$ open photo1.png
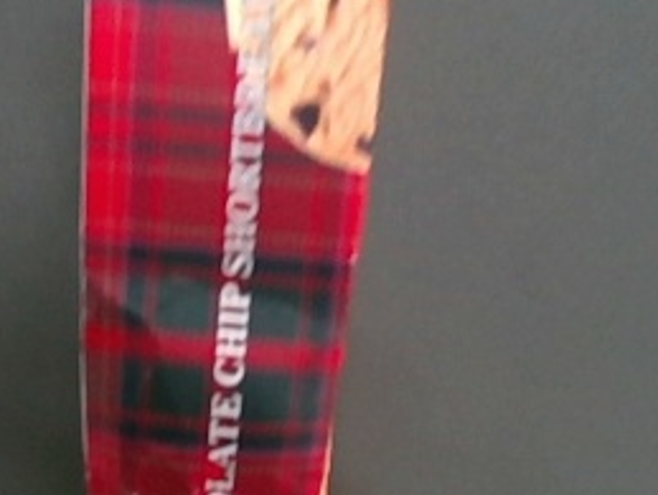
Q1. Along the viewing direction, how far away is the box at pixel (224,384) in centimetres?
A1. 15.2 cm.

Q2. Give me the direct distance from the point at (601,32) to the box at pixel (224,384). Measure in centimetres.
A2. 12.6 cm.

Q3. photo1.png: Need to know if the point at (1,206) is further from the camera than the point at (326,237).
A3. Yes.

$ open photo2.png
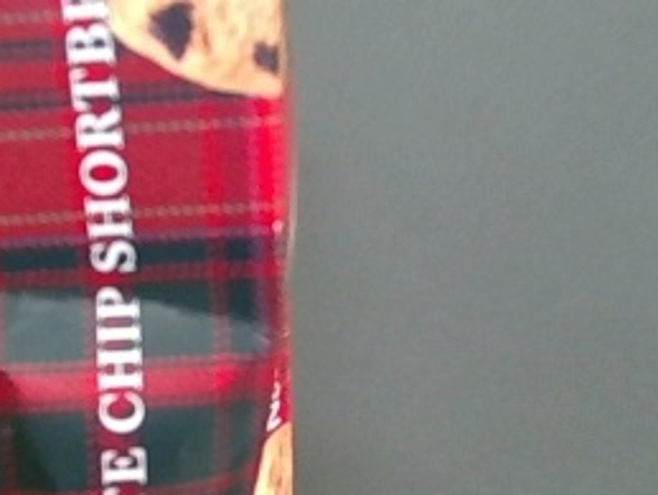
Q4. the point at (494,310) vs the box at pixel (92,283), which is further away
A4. The point at (494,310).

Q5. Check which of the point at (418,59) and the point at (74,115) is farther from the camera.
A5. The point at (418,59).

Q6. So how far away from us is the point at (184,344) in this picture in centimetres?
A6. 9.1 cm.

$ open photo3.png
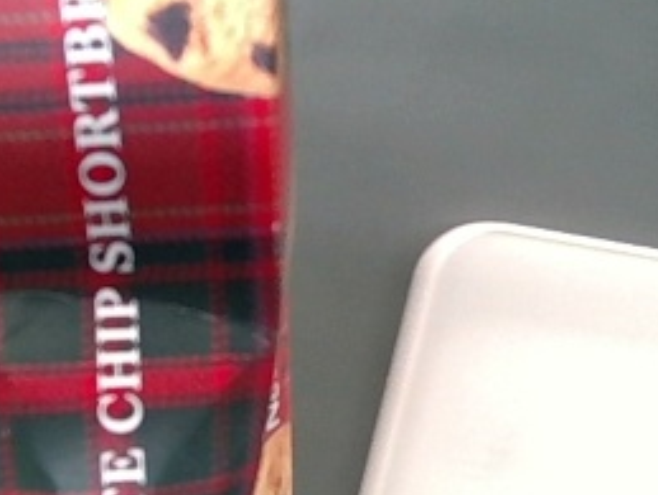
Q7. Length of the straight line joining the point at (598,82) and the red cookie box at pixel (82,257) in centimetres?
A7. 44.2 cm.

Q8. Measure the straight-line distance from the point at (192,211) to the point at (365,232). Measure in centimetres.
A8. 41.8 cm.

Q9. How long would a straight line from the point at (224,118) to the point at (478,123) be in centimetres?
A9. 41.9 cm.

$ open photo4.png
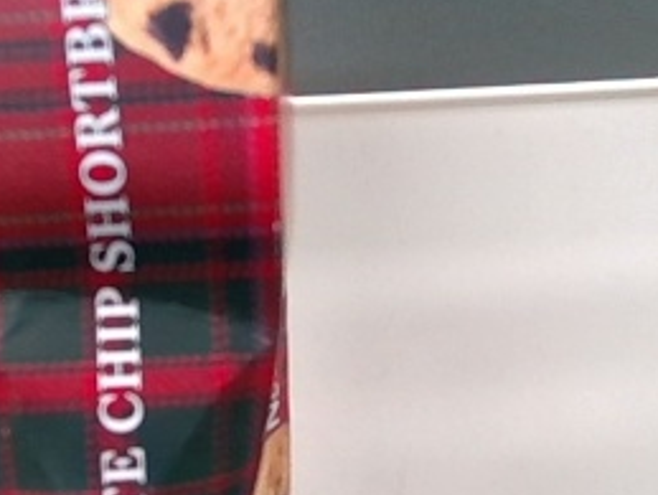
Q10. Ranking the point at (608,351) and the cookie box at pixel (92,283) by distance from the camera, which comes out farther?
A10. The point at (608,351).

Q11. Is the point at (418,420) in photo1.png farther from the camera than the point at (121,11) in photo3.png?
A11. Yes.

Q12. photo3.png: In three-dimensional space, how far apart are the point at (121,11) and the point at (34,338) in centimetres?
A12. 3.1 cm.

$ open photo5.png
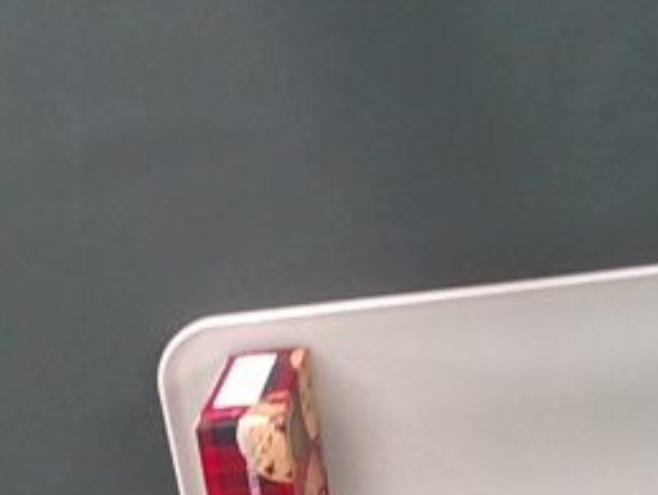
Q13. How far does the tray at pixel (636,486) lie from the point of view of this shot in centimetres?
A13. 50.3 cm.

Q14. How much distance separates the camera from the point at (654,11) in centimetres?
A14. 45.4 cm.

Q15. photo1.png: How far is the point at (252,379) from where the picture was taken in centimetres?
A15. 15.2 cm.

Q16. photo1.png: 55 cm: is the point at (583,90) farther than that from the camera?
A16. No.

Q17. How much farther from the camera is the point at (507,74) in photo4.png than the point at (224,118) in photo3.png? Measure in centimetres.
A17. 25.9 cm.

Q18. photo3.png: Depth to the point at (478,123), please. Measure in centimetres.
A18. 49.6 cm.

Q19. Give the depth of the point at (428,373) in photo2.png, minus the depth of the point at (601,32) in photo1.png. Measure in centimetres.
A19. 7.5 cm.

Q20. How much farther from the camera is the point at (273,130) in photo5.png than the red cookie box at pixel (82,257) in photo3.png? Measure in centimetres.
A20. 38.2 cm.

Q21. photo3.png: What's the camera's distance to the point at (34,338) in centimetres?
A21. 9.0 cm.

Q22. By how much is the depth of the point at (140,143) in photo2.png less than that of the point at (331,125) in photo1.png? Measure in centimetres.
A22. 5.8 cm.

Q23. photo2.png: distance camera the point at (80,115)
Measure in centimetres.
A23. 8.7 cm.

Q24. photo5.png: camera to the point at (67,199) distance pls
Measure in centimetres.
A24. 48.2 cm.

